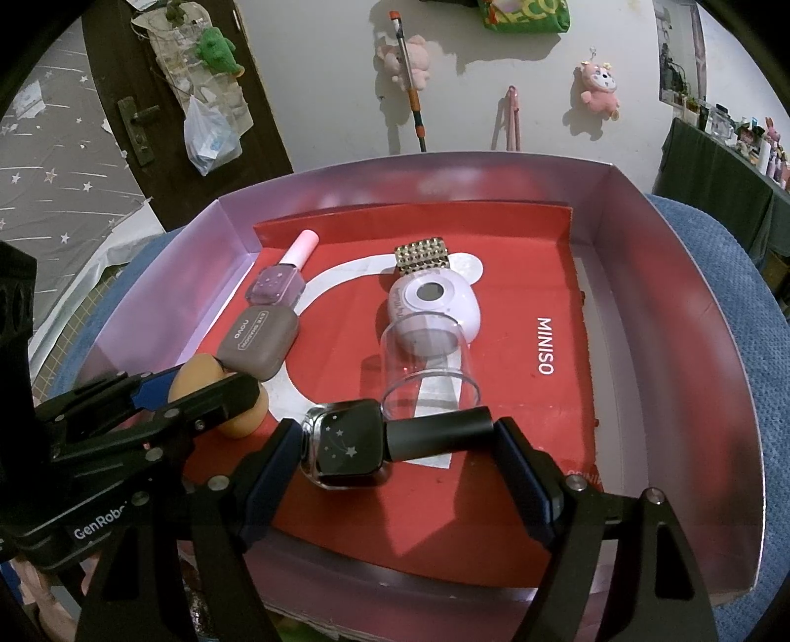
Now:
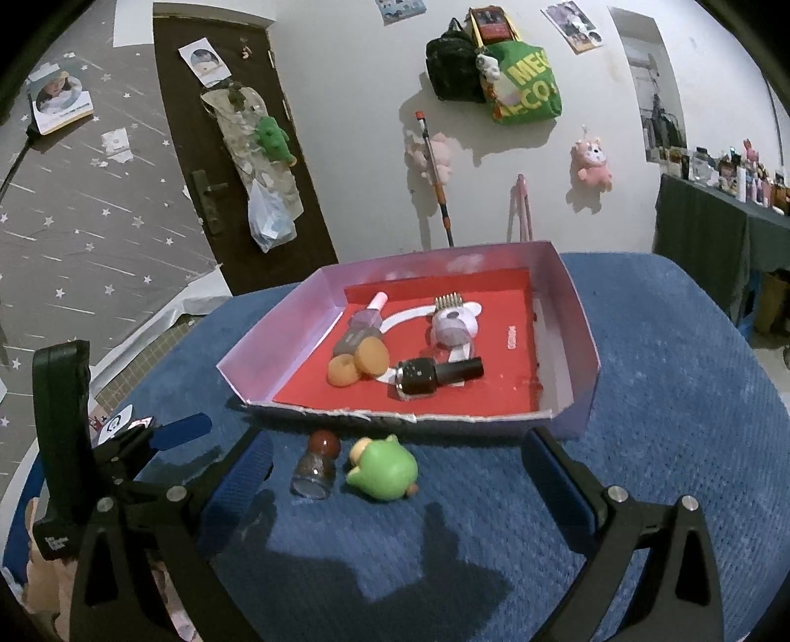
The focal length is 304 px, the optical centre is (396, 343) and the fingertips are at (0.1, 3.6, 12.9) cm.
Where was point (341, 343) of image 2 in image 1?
[228, 339]
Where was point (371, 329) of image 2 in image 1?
[277, 309]
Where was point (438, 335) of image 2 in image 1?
[399, 340]
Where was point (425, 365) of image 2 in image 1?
[366, 432]
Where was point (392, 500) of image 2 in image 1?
out of view
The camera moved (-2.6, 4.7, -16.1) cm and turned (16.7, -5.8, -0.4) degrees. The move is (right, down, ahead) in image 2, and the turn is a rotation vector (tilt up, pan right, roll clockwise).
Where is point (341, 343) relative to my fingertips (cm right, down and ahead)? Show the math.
In image 1: (228, 339)
Lens distortion: large, but it has little effect on this depth
Corrected for the turn = (228, 339) rotated by (-16.7, 5.8, 0.4) degrees = (261, 427)
Shift in y = 427 - 343 = 84 px
Pixels from centre = 427 - 343 = 84 px
Depth = (focal length * move down - pixels from centre * move ahead) / shift = (304 * 4.7 - 84 * (-16.1)) / 84 = (1428.8 - (-1352.4)) / 84 = 2781.2 / 84 = 33.1 cm
Right of the camera = (x - centre x) * depth / focal length = (341 - 396) * 33.1 / 304 = -6.0 cm
Down from the camera = (y - centre y) * depth / focal length = (343 - 343) * 33.1 / 304 = 0.0 cm
From the fingertips = (right, down, depth) - fingertips = (-6.0, 0.0, 33.1) - (0.1, 3.6, 12.9) = (-6.1, -3.6, 20.2) cm
Would closing now pinch that exact spot? no
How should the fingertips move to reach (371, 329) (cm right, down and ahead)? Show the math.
In image 1: (277, 309)
Lens distortion: small
Corrected for the turn = (277, 309) rotated by (-16.7, 5.8, 0.4) degrees = (310, 397)
Shift in y = 397 - 329 = 68 px
Pixels from centre = 397 - 343 = 54 px
Depth = (focal length * move down - pixels from centre * move ahead) / shift = (304 * 4.7 - 54 * (-16.1)) / 68 = (1428.8 - (-869.4)) / 68 = 2298.2 / 68 = 33.8 cm
Right of the camera = (x - centre x) * depth / focal length = (371 - 396) * 33.8 / 304 = -2.8 cm
Down from the camera = (y - centre y) * depth / focal length = (329 - 343) * 33.8 / 304 = -1.6 cm
From the fingertips = (right, down, depth) - fingertips = (-2.8, -1.6, 33.8) - (0.1, 3.6, 12.9) = (-2.9, -5.2, 20.9) cm
Would closing now pinch that exact spot? no
